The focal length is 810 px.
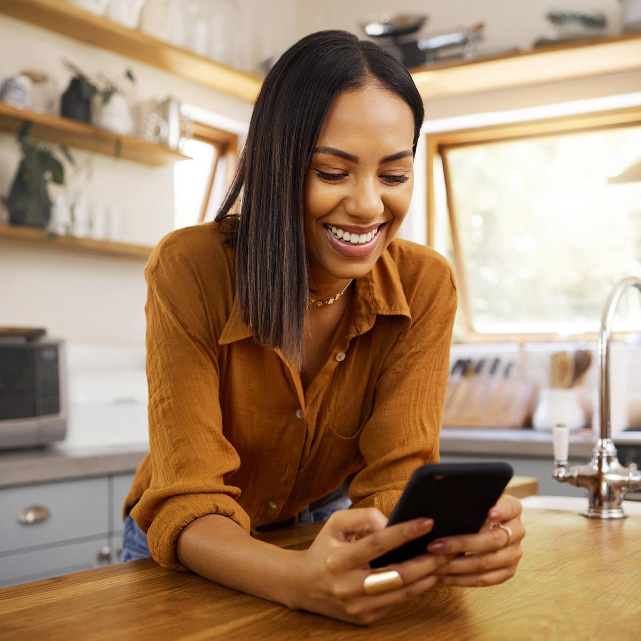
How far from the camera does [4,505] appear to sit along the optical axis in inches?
79.2

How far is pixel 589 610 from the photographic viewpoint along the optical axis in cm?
81

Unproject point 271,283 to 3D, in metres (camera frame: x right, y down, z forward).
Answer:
(-0.07, -0.05, 1.14)

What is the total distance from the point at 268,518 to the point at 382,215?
53cm

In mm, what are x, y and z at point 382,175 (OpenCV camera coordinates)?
(85, -199, 1105)

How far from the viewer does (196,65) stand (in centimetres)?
338

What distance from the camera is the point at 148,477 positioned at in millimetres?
1321

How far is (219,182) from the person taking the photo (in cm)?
406

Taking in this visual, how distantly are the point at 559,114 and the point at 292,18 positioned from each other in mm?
1509

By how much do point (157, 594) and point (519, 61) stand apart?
297 cm

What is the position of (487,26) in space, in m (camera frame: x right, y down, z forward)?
(0.76, -1.34, 3.66)

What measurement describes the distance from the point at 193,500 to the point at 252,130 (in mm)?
534

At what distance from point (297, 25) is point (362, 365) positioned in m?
3.43

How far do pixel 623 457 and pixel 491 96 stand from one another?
186cm

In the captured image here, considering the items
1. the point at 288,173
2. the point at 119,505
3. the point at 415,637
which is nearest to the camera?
the point at 415,637

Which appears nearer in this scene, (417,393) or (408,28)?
(417,393)

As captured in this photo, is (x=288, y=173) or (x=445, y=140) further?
(x=445, y=140)

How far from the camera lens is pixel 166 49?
3176 mm

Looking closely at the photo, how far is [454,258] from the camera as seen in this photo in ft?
13.3

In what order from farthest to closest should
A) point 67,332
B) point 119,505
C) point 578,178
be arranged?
1. point 578,178
2. point 67,332
3. point 119,505

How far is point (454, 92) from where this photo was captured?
12.3 feet

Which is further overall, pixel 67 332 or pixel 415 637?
pixel 67 332

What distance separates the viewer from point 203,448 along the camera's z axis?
40.5 inches
